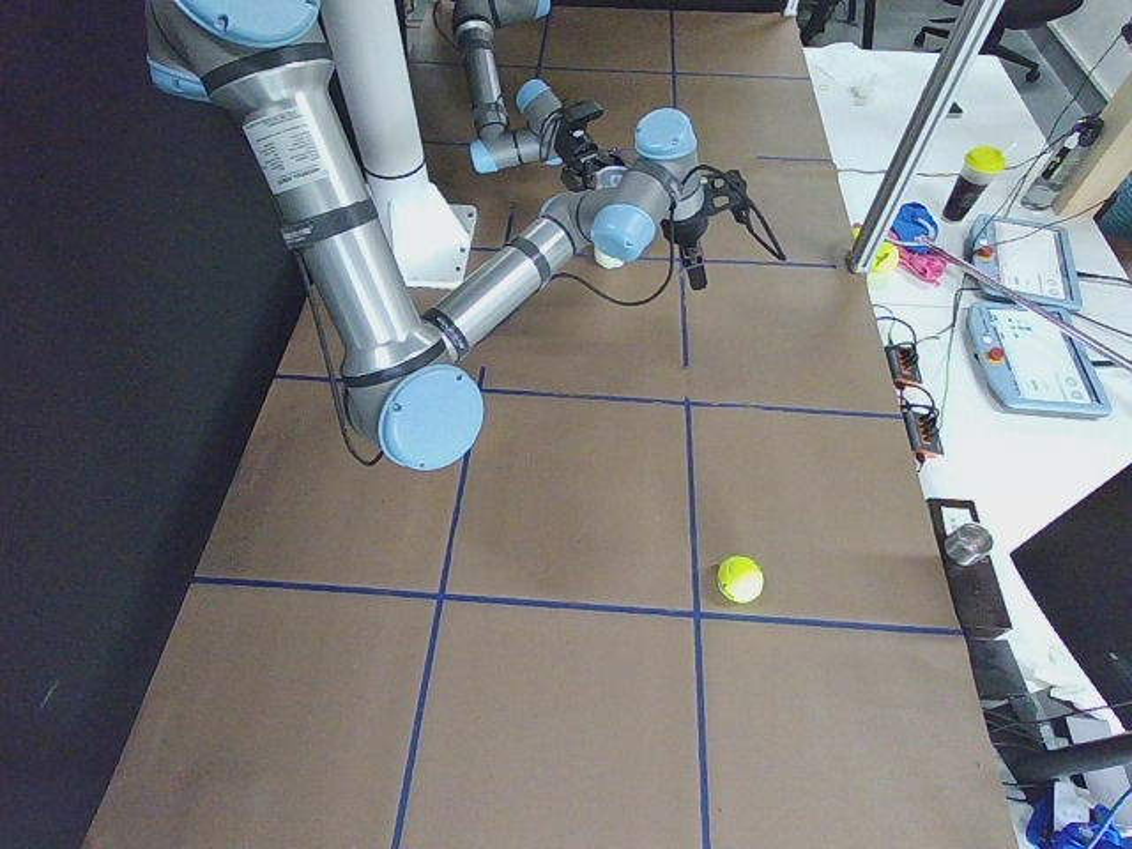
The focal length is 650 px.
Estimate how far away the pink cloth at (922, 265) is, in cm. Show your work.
Edges: (898, 257), (945, 273)
Real size ≈ 11.7 cm
Apparent size = sqrt((945 - 898)^2 + (273 - 257)^2) = 50 px
Distance = focal length * real size / apparent size = 650 * 11.7 / 50 = 152.1 cm
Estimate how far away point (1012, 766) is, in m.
0.969
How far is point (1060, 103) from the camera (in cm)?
341.9
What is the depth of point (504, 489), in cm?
113.0
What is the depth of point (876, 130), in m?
1.943
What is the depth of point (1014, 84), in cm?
207.5
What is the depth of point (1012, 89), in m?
2.067
